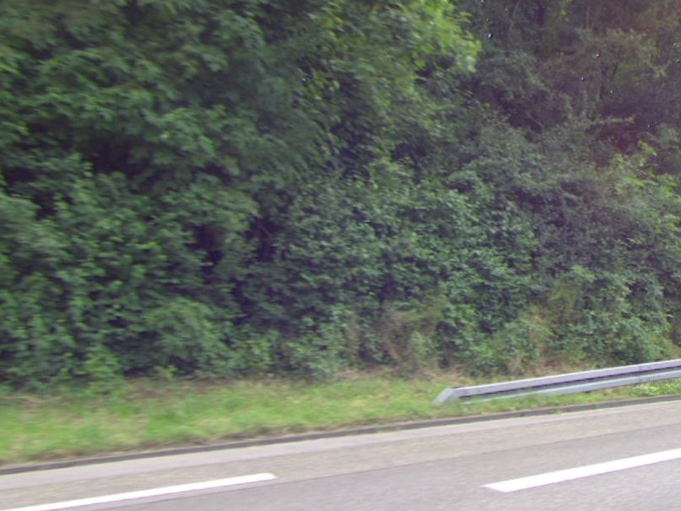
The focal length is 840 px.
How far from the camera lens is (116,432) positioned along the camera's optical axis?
867cm

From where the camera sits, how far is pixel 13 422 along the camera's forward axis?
342 inches

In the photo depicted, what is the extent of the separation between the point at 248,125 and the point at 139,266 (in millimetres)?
2421

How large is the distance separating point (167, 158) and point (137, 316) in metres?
2.03

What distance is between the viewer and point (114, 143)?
11.7 metres

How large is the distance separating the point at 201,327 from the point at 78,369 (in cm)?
163

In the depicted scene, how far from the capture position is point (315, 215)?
12.9m

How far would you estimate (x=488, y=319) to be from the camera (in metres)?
15.1

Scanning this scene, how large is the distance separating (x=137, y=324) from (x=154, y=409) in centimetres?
221

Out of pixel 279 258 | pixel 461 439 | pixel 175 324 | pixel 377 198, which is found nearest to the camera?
pixel 461 439

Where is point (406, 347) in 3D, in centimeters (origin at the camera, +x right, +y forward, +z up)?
(112, 1385, -147)

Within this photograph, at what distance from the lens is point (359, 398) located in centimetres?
1106

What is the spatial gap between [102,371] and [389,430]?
3616mm

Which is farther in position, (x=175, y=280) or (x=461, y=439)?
(x=175, y=280)

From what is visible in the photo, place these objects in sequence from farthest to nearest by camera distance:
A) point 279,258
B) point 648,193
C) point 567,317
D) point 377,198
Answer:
point 648,193 → point 567,317 → point 377,198 → point 279,258

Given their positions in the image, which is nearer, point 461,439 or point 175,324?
point 461,439

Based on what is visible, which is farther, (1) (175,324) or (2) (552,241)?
(2) (552,241)

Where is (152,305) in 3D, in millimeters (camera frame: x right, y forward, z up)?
(-2480, 11496, -654)

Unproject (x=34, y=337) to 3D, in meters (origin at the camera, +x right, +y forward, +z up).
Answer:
(-3.57, 10.26, -0.94)

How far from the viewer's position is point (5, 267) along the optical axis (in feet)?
33.2

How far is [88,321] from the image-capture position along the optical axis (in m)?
11.0

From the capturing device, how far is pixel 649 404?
12.4 meters

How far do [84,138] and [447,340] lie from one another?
21.6ft
